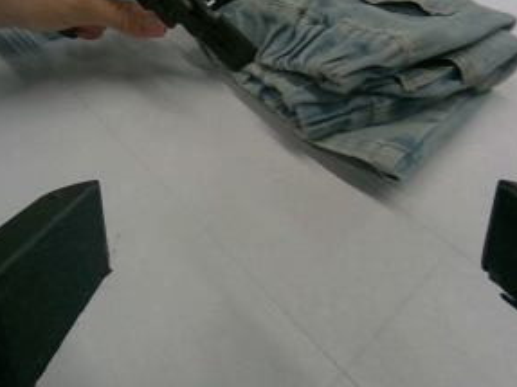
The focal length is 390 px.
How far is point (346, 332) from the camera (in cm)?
19.2
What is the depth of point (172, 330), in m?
0.195
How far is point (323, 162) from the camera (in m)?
0.255
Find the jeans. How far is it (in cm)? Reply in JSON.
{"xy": [386, 51], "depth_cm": 22.1}
